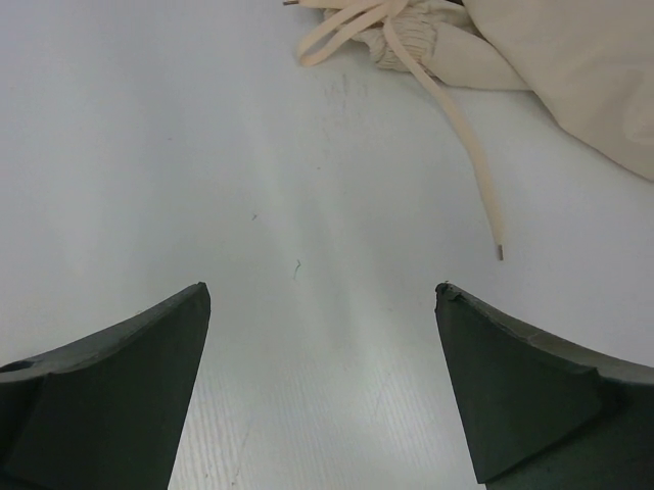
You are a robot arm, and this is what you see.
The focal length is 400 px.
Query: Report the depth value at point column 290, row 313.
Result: 325 mm
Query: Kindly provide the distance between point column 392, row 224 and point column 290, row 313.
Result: 115 mm
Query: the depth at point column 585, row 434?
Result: 65 mm
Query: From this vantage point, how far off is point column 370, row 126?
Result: 361 mm
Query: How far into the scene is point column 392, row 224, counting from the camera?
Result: 342 mm
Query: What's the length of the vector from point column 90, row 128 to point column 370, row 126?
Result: 253 mm
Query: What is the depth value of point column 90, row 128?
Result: 357 mm
